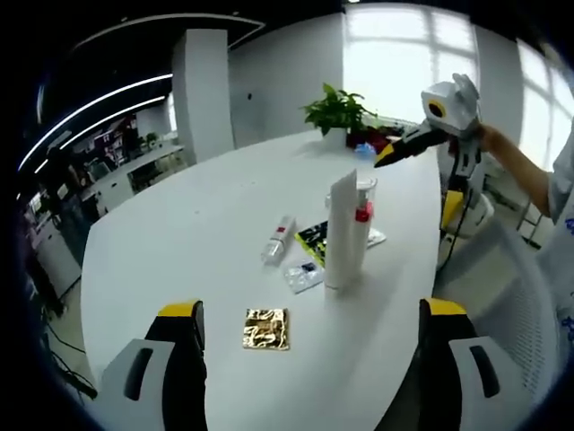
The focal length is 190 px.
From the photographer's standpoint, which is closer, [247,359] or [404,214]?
[247,359]

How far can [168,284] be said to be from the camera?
28.4 centimetres

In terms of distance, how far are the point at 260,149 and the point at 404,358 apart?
117.5cm

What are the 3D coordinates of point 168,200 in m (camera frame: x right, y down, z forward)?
(-0.516, -0.078, 0.578)

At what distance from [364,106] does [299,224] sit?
2.10m

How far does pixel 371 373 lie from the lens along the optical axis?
0.553ft

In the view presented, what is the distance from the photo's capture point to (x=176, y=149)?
1.78 meters

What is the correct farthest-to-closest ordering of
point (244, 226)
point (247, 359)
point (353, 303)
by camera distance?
point (244, 226) → point (353, 303) → point (247, 359)

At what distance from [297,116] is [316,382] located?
8.967ft

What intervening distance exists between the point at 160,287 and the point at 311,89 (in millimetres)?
2573

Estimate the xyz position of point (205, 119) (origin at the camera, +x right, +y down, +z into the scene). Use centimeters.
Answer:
(-137.5, -140.4, 210.0)

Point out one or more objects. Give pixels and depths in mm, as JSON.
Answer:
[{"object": "gold foil square", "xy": [266, 329], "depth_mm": 230}, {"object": "tall white tube", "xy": [343, 229], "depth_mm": 196}, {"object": "small white tube", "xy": [277, 240], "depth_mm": 346}, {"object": "white oval table", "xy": [207, 224], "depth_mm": 442}, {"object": "green-and-black sachet", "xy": [314, 241], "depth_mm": 380}]

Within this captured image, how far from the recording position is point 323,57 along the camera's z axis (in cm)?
171.5

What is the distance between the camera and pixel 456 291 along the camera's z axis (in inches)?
9.22

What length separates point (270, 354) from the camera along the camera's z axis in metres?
0.20

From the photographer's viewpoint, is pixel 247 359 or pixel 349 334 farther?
pixel 349 334

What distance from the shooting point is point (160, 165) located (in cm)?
236.8

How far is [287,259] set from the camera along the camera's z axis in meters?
0.34
